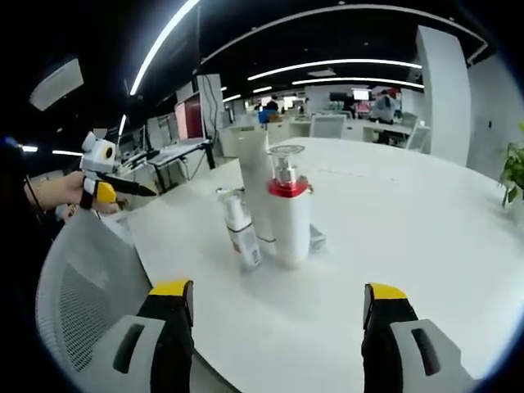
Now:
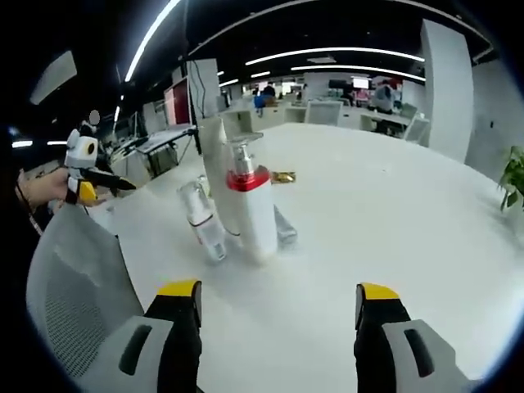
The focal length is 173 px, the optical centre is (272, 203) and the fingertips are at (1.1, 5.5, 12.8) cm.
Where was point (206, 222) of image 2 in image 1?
[247, 228]
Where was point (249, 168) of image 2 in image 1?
[292, 177]
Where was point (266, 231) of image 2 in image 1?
[302, 236]
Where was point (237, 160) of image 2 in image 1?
[282, 170]
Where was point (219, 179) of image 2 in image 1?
[261, 187]
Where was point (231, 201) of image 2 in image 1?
[271, 209]
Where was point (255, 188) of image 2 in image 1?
[298, 195]
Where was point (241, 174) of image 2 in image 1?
[286, 182]
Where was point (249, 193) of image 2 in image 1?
[292, 200]
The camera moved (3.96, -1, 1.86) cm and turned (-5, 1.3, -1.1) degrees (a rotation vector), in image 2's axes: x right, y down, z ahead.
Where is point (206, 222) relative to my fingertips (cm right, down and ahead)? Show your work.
In image 1: (247, 228)
Lens distortion: small
Without the rotation = (247, 228) rotated by (5, -1.3, 1.1) degrees = (243, 212)
Disparity in x = 243 - 206 = 37 px
Pixels from centre = 243 - 272 = -29 px
Depth = (focal length * move right - pixels from centre * move ahead) / disparity = (173 * 3.96 - (-29) * 1.86) / 37 = (685.08 - (-53.94)) / 37 = 739.02 / 37 = 20.0 cm
Right of the camera ~ -8.0 cm
Down from the camera ~ 2.3 cm
From the fingertips = (right, down, depth) - fingertips = (-8.0, 2.3, 20.0) - (1.1, 5.5, 12.8) = (-9.1, -3.2, 7.2) cm
Between the fingers? no
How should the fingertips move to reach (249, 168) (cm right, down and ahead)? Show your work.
In image 1: (292, 177)
Lens distortion: small
Without the rotation = (292, 177) rotated by (5, -1.3, 1.1) degrees = (289, 162)
Disparity in x = 289 - 249 = 40 px
Pixels from centre = 289 - 272 = 17 px
Depth = (focal length * move right - pixels from centre * move ahead) / disparity = (173 * 3.96 - 17 * 1.86) / 40 = (685.08 - 31.62) / 40 = 653.46 / 40 = 16.3 cm
Right of the camera = (x - centre x) * depth / focal length = (249 - 272) * 16.3 / 173 = -2.2 cm
Down from the camera = (y - centre y) * depth / focal length = (168 - 203) * 16.3 / 173 = -3.3 cm
From the fingertips = (right, down, depth) - fingertips = (-2.2, -3.3, 16.3) - (1.1, 5.5, 12.8) = (-3.3, -8.8, 3.5) cm
Between the fingers? no
